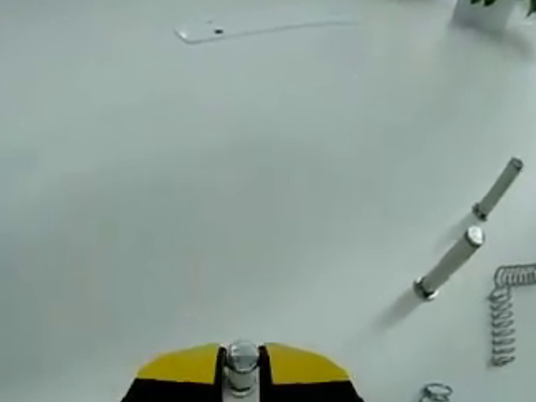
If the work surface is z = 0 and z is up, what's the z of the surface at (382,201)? 0.000 m
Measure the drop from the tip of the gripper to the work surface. 0.052 m
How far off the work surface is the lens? 0.176 m
